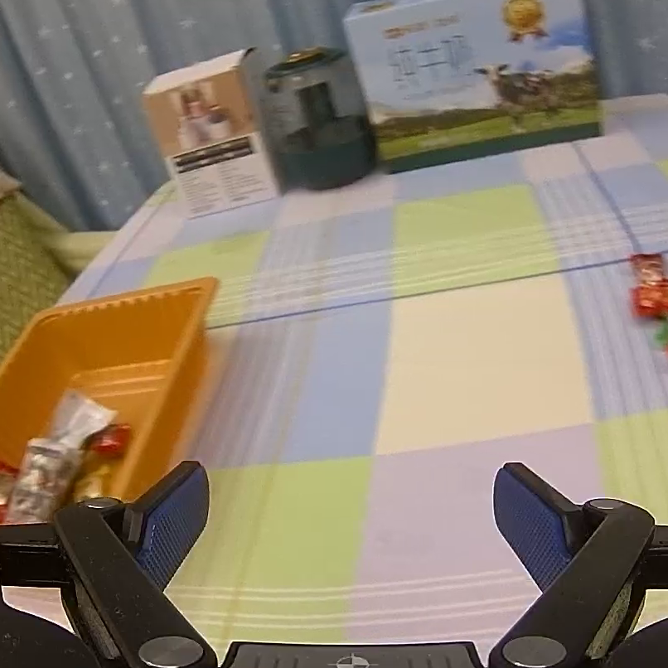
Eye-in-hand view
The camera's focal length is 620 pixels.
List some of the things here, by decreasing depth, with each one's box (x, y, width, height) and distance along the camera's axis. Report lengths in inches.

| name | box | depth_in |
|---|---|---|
| white brown box | [143, 49, 136, 167] | 28.9 |
| red snack packet | [85, 424, 46, 33] | 18.1 |

